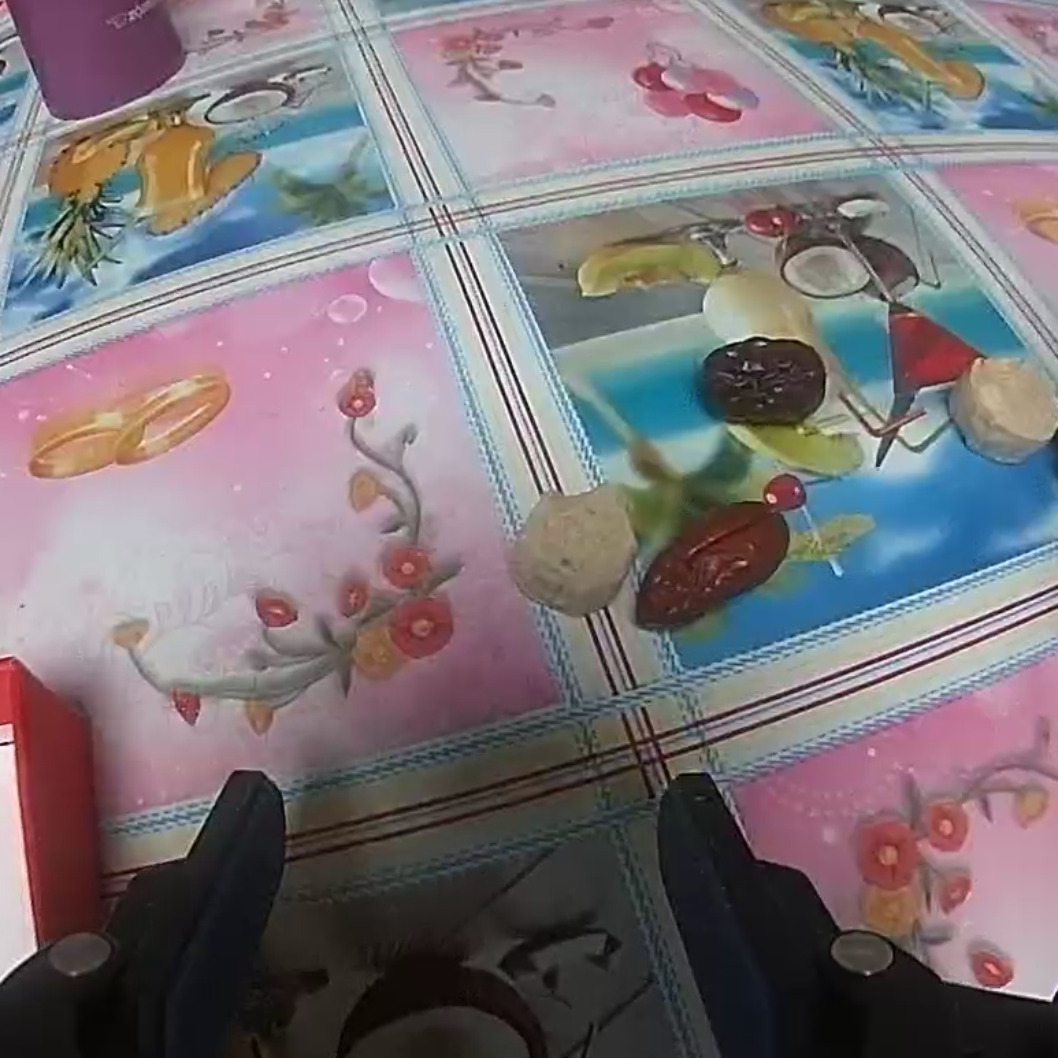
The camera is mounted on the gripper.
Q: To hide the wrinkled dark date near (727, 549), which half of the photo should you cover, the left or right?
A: Right.
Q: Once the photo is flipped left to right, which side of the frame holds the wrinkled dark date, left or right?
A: Left.
